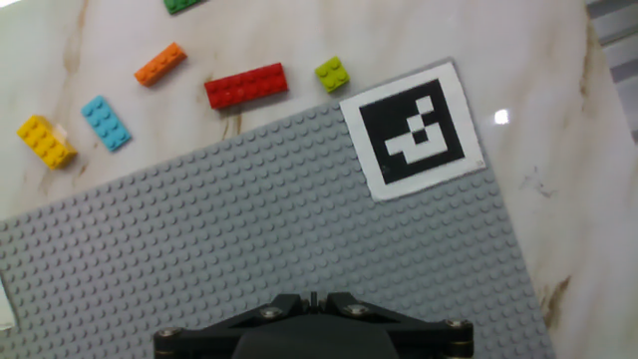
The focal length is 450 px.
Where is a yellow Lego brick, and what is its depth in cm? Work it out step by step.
Pixel: (54, 150)
Edge pixels: (26, 122), (67, 163)
Size in pixels = sqrt((67 - 26)**2 + (163 - 122)**2) = 58 px
Real size ~ 3.4 cm
Distance = focal length * real size / size in pixels = 450 * 3.4 / 58 = 26.4 cm
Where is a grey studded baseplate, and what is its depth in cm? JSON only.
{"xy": [249, 222], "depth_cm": 27.1}
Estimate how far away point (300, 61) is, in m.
0.265
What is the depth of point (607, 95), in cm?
25.3
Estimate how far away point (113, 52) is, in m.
0.274
